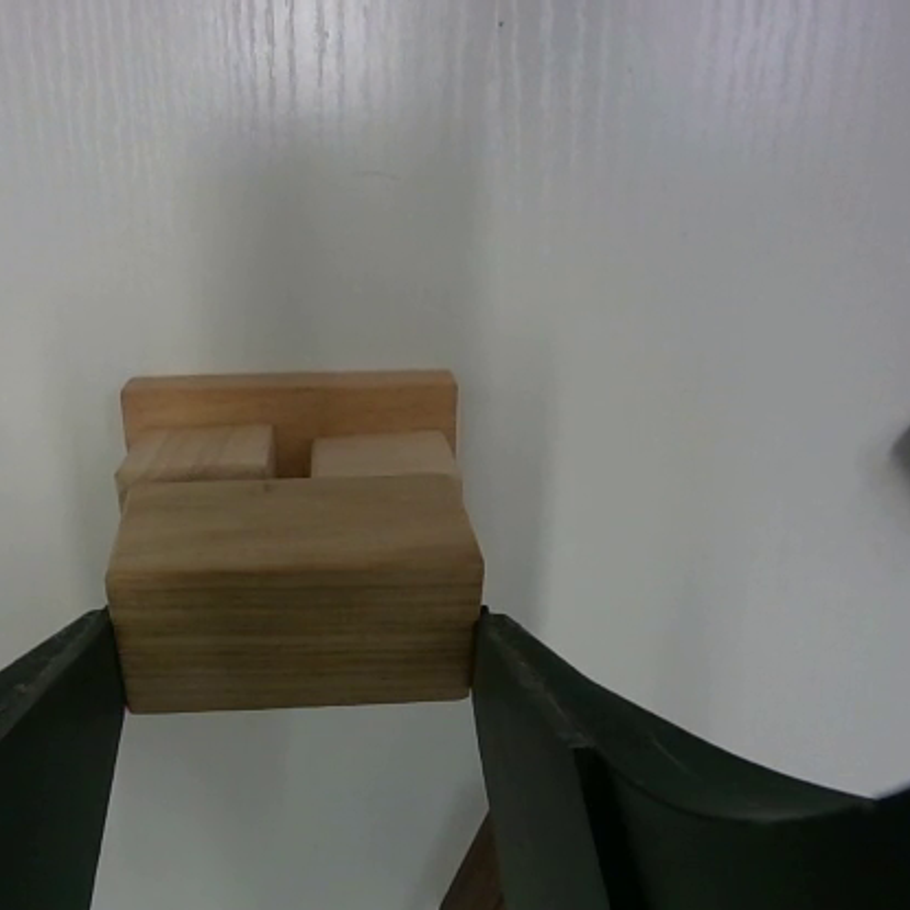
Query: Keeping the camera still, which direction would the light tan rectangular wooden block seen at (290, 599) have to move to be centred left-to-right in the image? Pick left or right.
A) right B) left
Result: A)
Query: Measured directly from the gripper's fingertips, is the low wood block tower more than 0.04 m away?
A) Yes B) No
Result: A)
